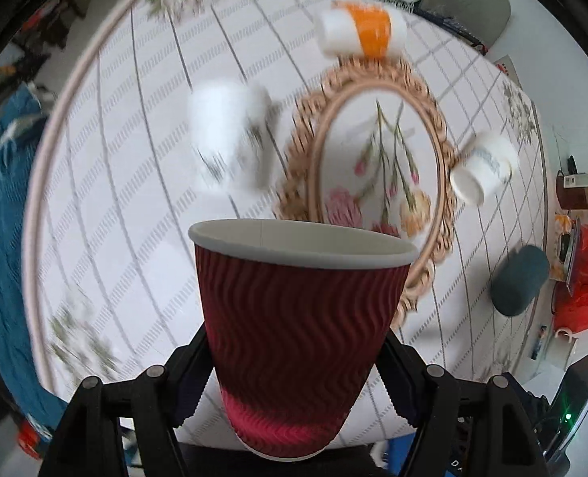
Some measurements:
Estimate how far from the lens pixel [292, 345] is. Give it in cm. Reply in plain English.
Pixel [292, 345] has a depth from the camera of 6.4 cm.
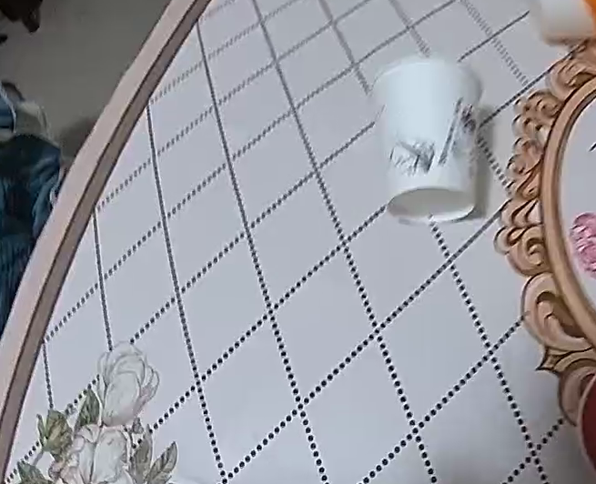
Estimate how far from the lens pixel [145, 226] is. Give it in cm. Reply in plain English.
Pixel [145, 226] has a depth from the camera of 40.1 cm.
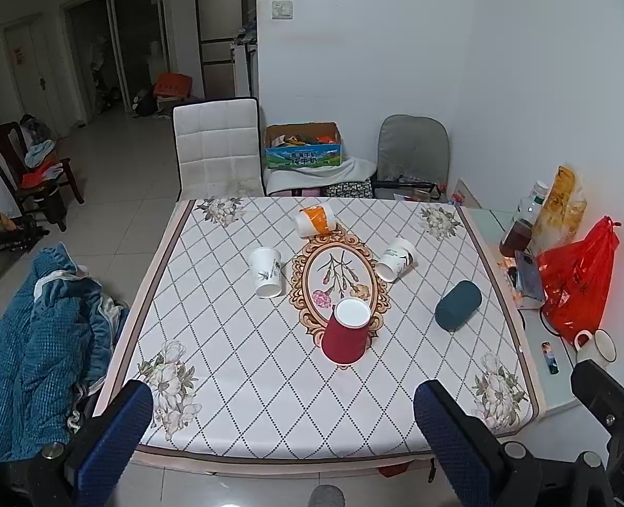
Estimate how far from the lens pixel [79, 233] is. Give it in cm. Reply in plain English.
Pixel [79, 233] has a depth from the camera of 186.9 cm.
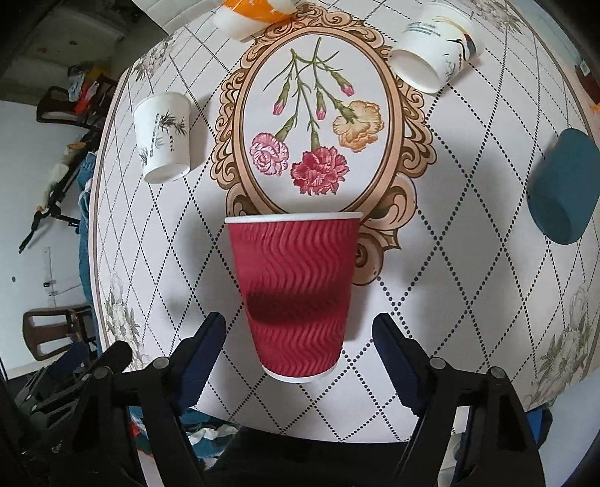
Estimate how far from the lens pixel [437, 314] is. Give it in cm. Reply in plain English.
Pixel [437, 314] has a depth from the camera of 16.2 cm.
